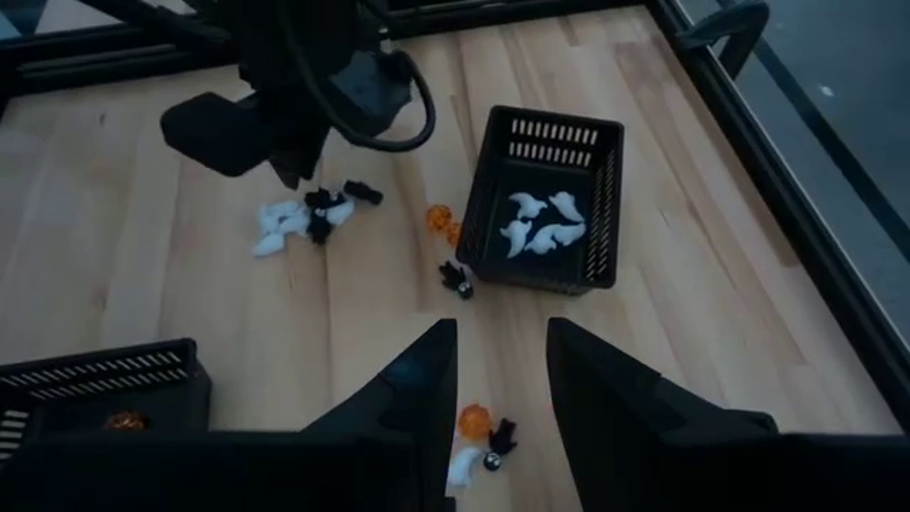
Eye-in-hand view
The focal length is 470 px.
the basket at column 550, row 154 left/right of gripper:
right
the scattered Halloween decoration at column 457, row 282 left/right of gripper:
left
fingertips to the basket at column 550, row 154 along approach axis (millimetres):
335
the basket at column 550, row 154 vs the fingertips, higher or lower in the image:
higher
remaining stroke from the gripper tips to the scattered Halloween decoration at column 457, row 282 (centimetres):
24.5
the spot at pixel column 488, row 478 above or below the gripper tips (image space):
below
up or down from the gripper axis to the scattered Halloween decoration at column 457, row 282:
down
